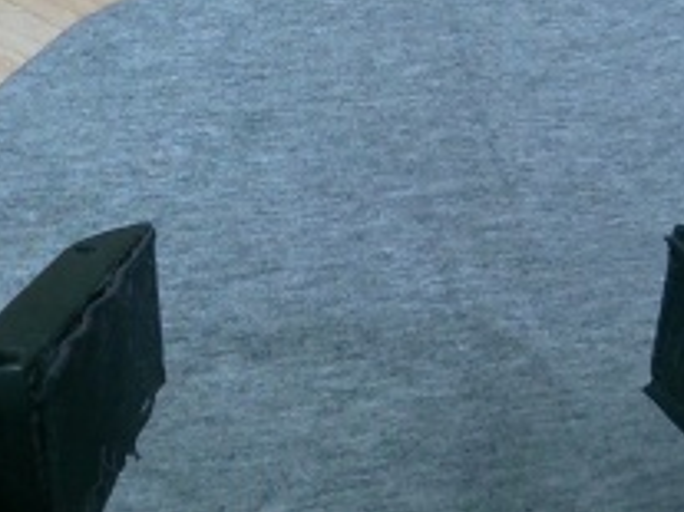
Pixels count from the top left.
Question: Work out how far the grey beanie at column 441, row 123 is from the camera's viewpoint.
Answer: 5.9 inches

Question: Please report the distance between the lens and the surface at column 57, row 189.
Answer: 5.5 inches

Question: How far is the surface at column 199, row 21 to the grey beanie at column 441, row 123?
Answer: 2.3 inches

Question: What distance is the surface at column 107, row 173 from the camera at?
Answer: 5.5 inches

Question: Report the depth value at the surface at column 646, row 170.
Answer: 5.9 inches

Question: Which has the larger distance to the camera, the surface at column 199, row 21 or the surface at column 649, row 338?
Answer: the surface at column 199, row 21

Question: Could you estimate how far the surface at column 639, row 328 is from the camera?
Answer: 5.3 inches

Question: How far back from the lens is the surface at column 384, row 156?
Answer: 5.8 inches

